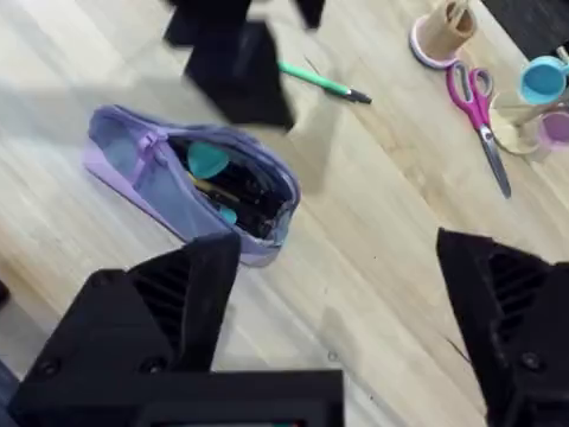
How far away does the bag seen at (142, 150) sit from the point where this was shot, in inches? Reply in plain English. Approximately 15.0 inches.
The length of the bag seen at (142, 150) is what, in inches? Reply in plain English. Best guess, 8.2 inches.
